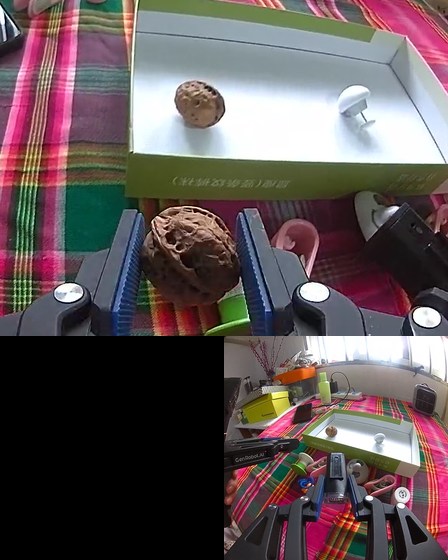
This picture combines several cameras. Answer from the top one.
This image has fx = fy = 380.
Between the small white knob at pixel (x=353, y=101) and the green box at pixel (x=287, y=180), the lens is nearest to the green box.
The real-world width of the walnut at pixel (x=200, y=104) is close to 1.0 inches.
Measured from the camera, the walnut at pixel (x=200, y=104) is 8.1 inches away.
